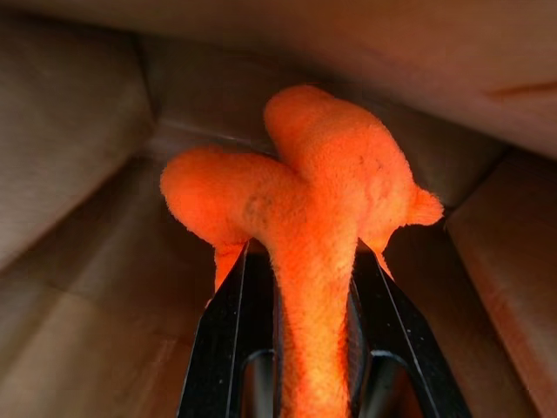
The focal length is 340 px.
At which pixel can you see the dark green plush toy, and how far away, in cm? no dark green plush toy in this image
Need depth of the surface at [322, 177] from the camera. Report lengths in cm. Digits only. 7.5
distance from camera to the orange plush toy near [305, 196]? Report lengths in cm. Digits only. 7.4
